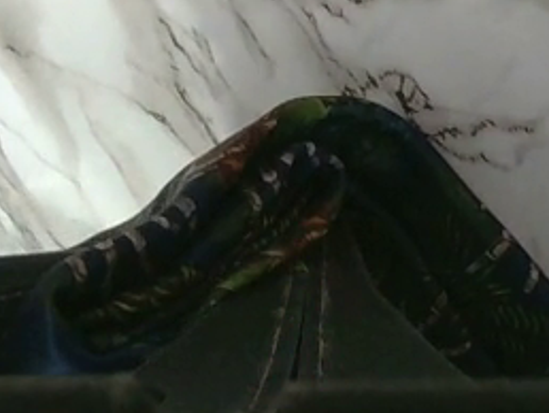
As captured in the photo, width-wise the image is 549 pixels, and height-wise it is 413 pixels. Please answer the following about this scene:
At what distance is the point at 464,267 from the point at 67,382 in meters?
0.111

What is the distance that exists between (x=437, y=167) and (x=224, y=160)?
36 mm

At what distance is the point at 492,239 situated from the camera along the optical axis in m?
0.136

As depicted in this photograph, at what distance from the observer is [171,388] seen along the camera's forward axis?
8.0 cm

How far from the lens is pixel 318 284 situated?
112mm

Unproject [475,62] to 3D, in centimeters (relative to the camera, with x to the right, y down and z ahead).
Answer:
(3.0, -2.2, 12.2)

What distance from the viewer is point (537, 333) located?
136 millimetres

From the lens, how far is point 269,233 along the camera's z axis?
0.406 feet

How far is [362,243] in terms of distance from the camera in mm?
138

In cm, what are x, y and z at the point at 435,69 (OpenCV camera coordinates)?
(2.5, -2.1, 12.7)

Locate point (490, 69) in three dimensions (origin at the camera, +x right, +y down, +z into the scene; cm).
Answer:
(3.2, -2.0, 12.1)

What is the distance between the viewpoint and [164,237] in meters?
0.110

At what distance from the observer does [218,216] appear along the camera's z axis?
11.8cm

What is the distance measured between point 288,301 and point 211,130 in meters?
0.071

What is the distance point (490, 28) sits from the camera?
11.8 centimetres
